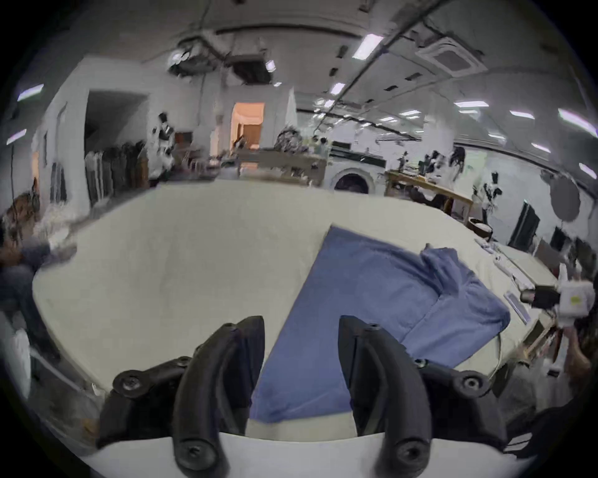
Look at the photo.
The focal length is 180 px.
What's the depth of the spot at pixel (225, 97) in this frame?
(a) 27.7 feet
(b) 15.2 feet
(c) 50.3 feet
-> b
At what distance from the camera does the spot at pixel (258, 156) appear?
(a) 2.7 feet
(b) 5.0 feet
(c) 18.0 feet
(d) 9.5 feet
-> b
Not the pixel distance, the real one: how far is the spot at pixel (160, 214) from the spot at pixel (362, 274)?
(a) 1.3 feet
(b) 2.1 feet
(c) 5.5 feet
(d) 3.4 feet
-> b
